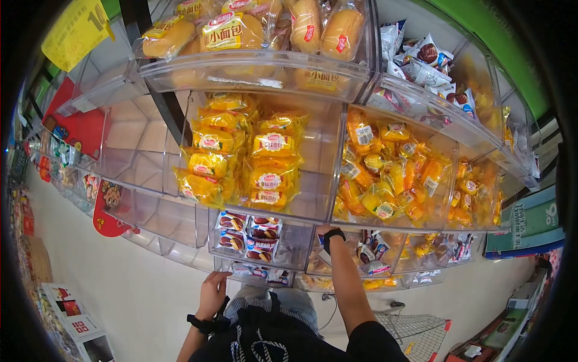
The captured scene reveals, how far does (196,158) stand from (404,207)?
0.458 meters

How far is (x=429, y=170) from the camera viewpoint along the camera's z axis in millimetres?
349

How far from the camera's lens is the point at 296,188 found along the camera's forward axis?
37.7 cm

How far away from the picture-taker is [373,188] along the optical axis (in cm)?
34.8

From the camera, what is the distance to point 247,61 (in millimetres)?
167

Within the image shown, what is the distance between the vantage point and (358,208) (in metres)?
0.389

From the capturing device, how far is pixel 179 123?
301 millimetres

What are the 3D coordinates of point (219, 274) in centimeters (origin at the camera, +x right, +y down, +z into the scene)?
(-16.2, 21.3, 38.3)

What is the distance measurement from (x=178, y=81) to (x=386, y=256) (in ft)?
2.540

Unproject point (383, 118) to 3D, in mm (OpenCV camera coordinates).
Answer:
(249, -173, 416)

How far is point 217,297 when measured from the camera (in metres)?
0.344

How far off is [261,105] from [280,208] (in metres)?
0.236

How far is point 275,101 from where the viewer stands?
15.57 inches

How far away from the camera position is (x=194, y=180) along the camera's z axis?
294 mm

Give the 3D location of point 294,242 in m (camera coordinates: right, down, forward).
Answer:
(0.028, 0.242, 0.765)
